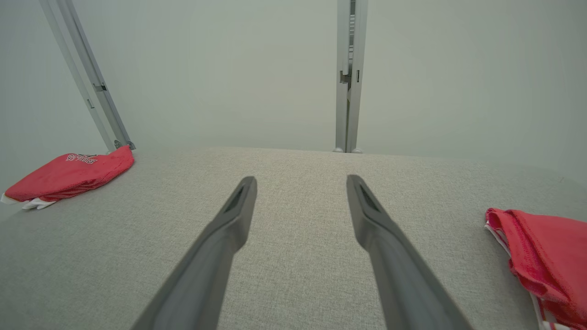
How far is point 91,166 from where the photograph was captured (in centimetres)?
49.9

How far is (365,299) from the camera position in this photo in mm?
228

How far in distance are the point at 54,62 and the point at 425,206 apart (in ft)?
3.81

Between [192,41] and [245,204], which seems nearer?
[245,204]

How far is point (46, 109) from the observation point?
2.355 ft

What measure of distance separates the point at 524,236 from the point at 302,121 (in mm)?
659

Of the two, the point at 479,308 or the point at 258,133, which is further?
the point at 258,133

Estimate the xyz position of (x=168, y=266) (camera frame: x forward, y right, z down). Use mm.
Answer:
(278, -155, 128)

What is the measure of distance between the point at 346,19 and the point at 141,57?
0.76 meters

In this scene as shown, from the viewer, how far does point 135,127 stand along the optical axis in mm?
1033

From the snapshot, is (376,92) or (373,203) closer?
(373,203)

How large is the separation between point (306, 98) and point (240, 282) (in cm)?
63.2

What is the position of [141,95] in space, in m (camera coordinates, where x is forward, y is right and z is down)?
(0.933, -0.634, -0.291)

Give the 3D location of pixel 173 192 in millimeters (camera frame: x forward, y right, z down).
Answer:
(409, -217, 52)

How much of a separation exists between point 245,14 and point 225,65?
0.17m

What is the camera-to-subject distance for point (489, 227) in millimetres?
279

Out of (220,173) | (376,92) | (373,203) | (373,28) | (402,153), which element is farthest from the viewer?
(402,153)

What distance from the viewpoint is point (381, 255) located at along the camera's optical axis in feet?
0.24

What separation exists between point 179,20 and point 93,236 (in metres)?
0.73

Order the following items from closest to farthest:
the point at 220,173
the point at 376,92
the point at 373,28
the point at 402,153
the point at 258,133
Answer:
the point at 220,173 < the point at 373,28 < the point at 376,92 < the point at 402,153 < the point at 258,133

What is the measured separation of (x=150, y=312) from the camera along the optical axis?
0.05 m

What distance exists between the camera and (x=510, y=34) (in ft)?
1.75

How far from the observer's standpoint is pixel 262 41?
0.71 m
